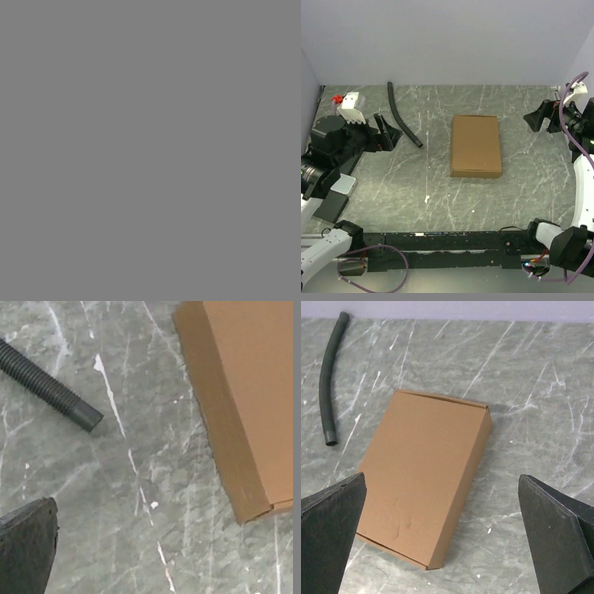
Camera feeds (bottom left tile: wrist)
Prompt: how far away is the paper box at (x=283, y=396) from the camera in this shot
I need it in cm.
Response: About 51.1 centimeters.

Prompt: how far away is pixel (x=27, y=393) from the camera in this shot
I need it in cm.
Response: About 50.4 centimeters.

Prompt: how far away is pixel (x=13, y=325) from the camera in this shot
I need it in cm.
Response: About 52.5 centimeters.

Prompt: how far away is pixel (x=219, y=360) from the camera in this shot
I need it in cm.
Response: About 50.8 centimeters.

